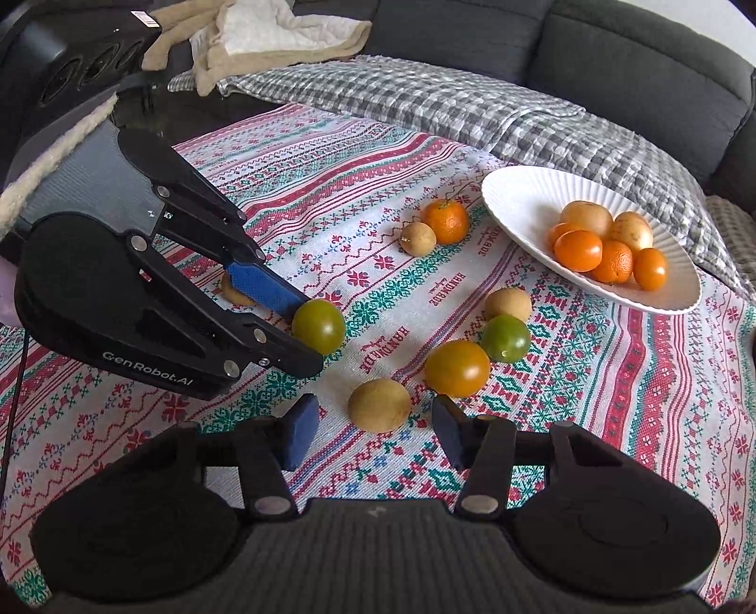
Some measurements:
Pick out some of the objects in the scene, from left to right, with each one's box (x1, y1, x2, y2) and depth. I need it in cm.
- checkered blanket: [217, 56, 756, 301]; 38.6 cm
- small brown potato: [220, 272, 256, 307]; 19.5 cm
- small brown potato: [348, 378, 412, 434]; 15.1 cm
- small brown potato: [399, 222, 437, 257]; 24.4 cm
- orange tomato: [421, 200, 470, 245]; 25.2 cm
- white plate: [482, 166, 701, 315]; 28.9 cm
- small brown potato: [484, 288, 533, 323]; 19.9 cm
- orange tomato: [547, 222, 584, 250]; 24.5 cm
- orange tomato: [554, 230, 602, 273]; 21.2 cm
- small brown potato: [559, 200, 613, 239]; 24.2 cm
- orange tomato: [591, 240, 633, 284]; 20.9 cm
- small brown potato: [609, 212, 653, 253]; 21.9 cm
- orange tomato: [634, 247, 668, 291]; 19.9 cm

